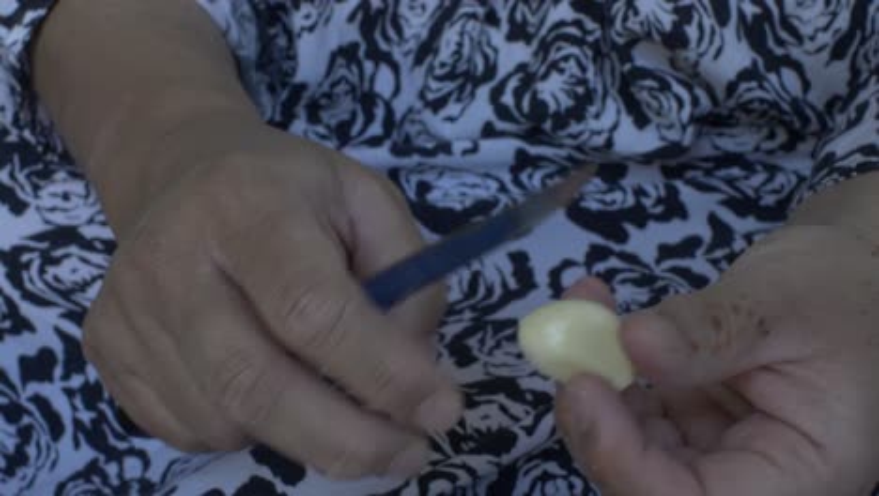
teleop here, will the peeled garlic clove fit between the pads at 1 cm open?
[A] Yes
[B] No
[B]
Sanity check: how long is the peeled garlic clove really?
[A] 4 cm
[B] 6 cm
[C] 9 cm
[A]
What is the direct line distance between the knife at (470, 243) and the peeled garlic clove at (575, 342)?
[A] 12 cm
[B] 1 cm
[C] 3 cm
[D] 5 cm
[D]
the depth at the peeled garlic clove?
[A] 61 cm
[B] 107 cm
[A]
